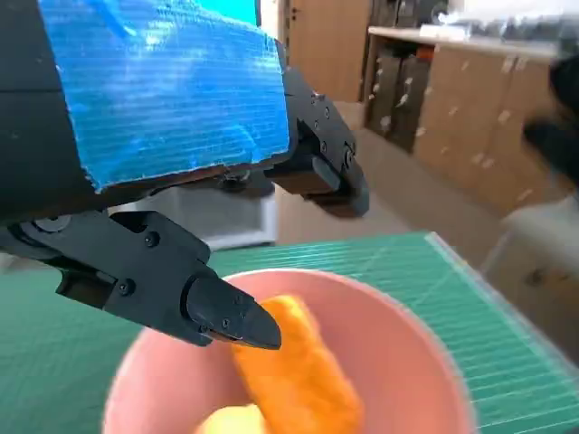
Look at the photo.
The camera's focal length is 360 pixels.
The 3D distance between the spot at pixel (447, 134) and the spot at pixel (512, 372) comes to 218.6 centimetres.
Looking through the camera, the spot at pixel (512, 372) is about 31.6 centimetres away.
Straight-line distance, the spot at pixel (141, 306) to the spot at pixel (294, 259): 38.4 centimetres.
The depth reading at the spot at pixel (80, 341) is 33.8 centimetres.
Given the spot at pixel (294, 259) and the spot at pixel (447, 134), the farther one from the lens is the spot at pixel (447, 134).
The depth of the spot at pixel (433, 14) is 252.6 centimetres.
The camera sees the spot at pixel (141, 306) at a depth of 8.2 centimetres.
